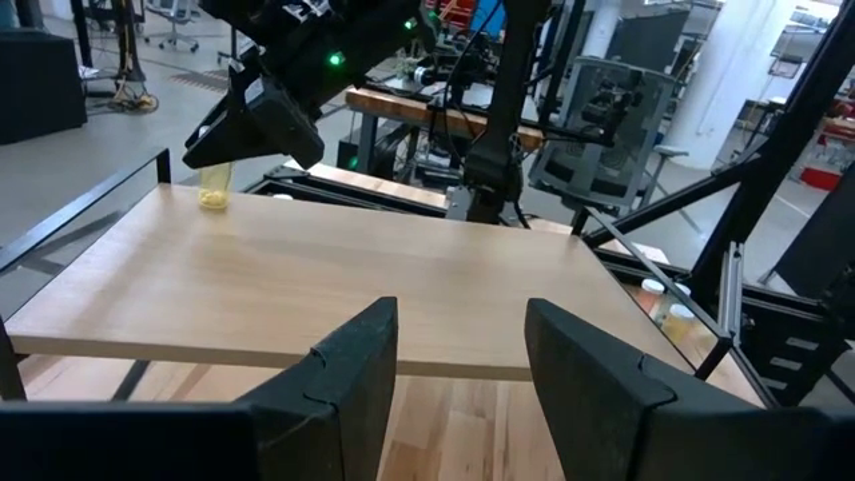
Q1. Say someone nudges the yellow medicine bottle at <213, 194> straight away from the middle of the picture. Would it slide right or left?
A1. Left.

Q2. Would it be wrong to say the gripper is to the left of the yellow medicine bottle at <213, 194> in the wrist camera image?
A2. Yes.

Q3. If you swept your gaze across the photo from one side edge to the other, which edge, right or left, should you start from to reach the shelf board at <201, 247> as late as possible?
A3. Right.

